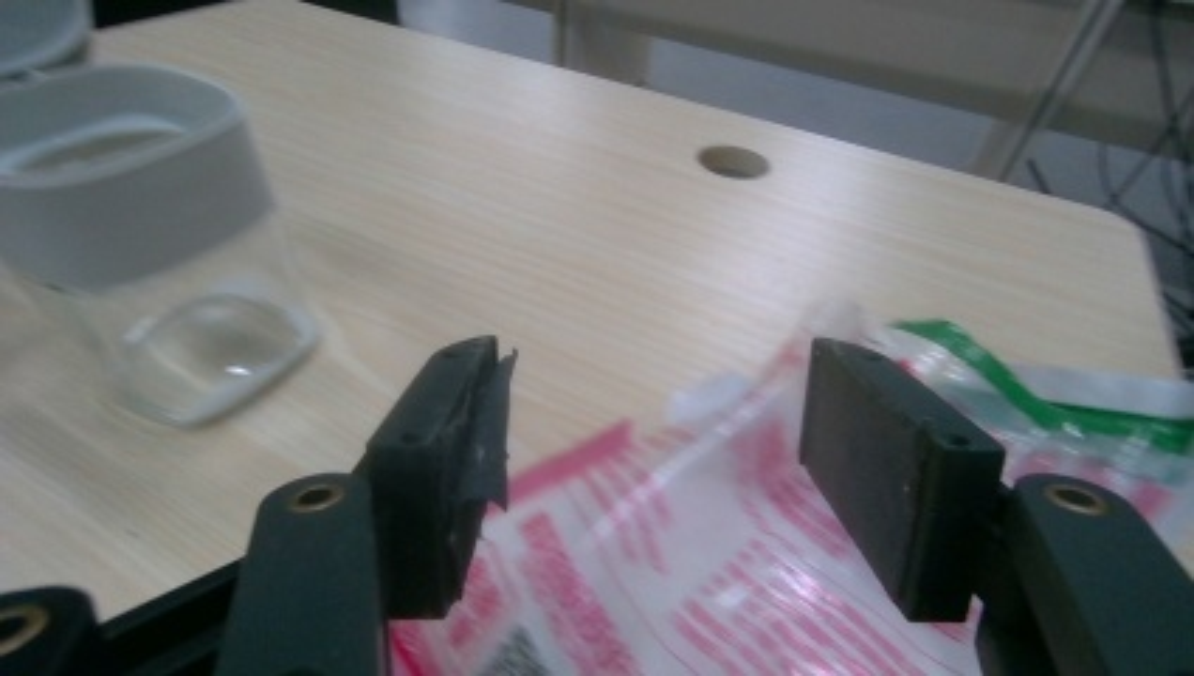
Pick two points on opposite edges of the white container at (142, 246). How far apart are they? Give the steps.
Real size: about 12.9 cm
Edge pixels: (84, 69), (201, 421)
Size in the image = sqrt((201 - 84)^2 + (421 - 69)^2) = 371 px
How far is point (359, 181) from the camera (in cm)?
37.3
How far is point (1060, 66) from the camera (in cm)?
124.6
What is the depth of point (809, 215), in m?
0.38
